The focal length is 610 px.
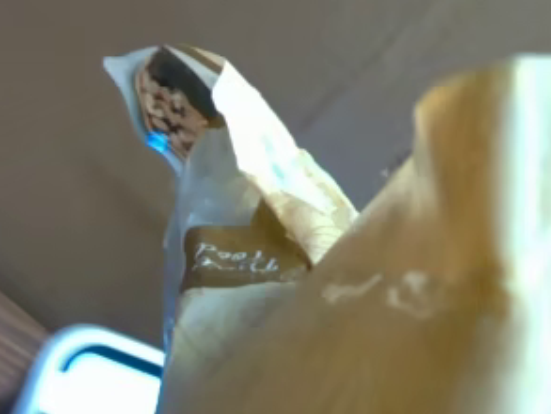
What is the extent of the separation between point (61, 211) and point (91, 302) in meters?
0.058

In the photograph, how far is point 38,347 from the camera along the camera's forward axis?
1.226 ft

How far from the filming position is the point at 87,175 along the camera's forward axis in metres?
0.346

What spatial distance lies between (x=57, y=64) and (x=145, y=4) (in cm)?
6.2

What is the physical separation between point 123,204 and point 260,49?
4.69 inches

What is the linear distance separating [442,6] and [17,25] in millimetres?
215

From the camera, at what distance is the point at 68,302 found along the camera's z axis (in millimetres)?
383

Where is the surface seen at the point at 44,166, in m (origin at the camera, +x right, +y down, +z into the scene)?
(-0.126, -0.023, 0.352)

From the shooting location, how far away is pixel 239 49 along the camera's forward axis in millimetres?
291

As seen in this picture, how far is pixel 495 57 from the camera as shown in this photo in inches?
10.05

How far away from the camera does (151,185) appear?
1.101ft

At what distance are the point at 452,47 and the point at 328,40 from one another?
56mm

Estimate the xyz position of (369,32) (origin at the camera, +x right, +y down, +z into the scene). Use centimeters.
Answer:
(4.3, -7.8, 26.9)

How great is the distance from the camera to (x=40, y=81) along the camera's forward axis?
13.10 inches

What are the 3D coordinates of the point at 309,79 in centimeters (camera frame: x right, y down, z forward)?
(1.7, -6.0, 28.6)

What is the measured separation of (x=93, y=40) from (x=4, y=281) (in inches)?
6.32

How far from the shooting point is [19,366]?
0.359 metres

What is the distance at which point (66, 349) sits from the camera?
10.88 inches
